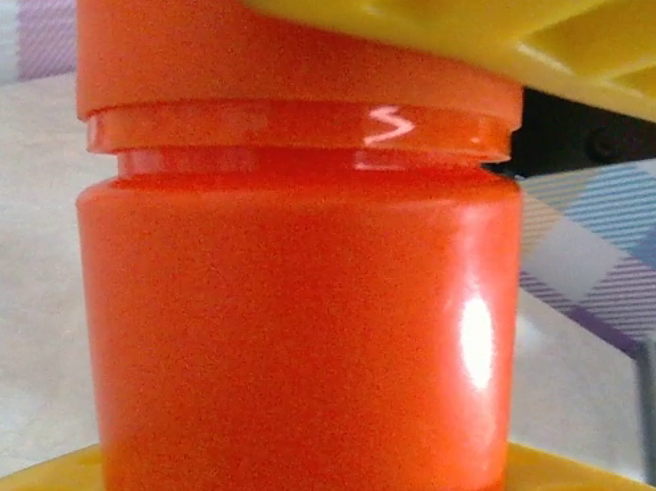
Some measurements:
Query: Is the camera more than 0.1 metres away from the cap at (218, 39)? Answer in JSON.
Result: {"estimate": false}
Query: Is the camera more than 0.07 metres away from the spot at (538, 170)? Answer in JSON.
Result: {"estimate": true}
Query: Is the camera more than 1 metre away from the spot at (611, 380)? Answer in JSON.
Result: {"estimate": false}
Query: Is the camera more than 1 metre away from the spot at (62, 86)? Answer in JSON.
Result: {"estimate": false}
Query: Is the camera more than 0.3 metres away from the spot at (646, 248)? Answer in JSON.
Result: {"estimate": true}
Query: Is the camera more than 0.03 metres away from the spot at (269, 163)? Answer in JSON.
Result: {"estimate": true}
